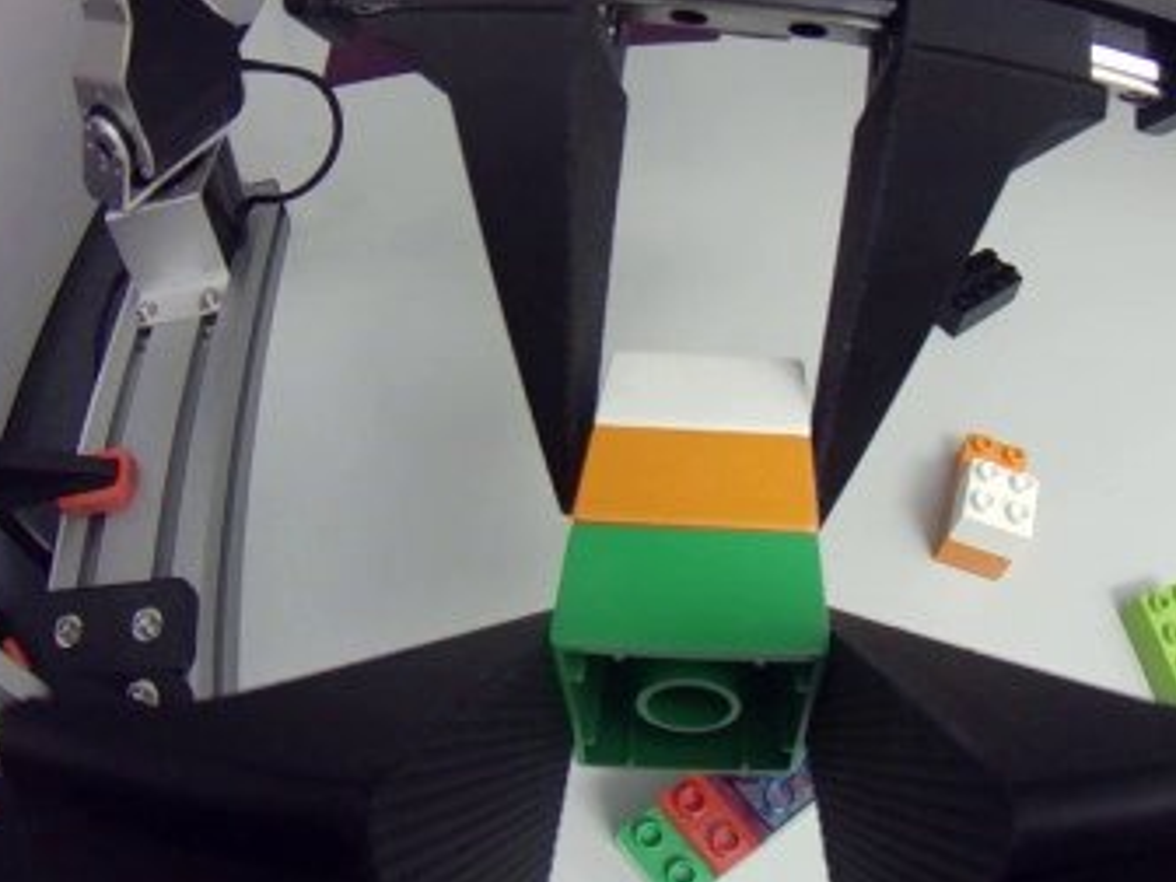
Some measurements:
Does the orange brick @ x=687, y=477 miss out on being the less distant of it and the green brick @ x=673, y=869 from the lens?
No
If a level laser beam moves downward across the image from its top, which of the green brick @ x=673, y=869 or the orange brick @ x=687, y=477 does it cross first?
The orange brick
With only the camera's flash lighting them and equally reflective surfaces, which should I tell someone will look dimmer, the orange brick @ x=687, y=477 or the green brick @ x=673, y=869?
The green brick
A curtain is raised over the photo from its bottom edge. Which of the green brick @ x=673, y=869 or the orange brick @ x=687, y=477 gets covered first?
The green brick
